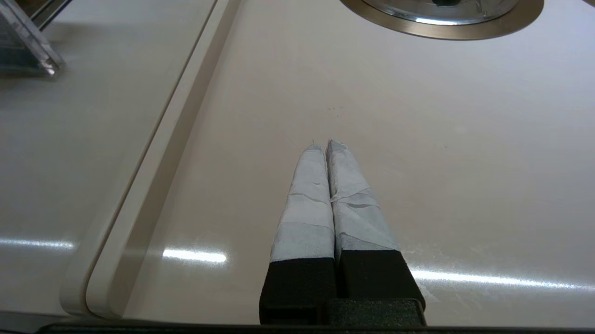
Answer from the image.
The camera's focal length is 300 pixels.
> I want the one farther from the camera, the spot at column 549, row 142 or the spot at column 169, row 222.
spot at column 549, row 142
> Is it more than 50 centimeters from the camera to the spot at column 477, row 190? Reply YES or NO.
NO
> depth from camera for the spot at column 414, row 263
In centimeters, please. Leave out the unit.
22.6
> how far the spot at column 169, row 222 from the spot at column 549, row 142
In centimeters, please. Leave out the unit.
36.0
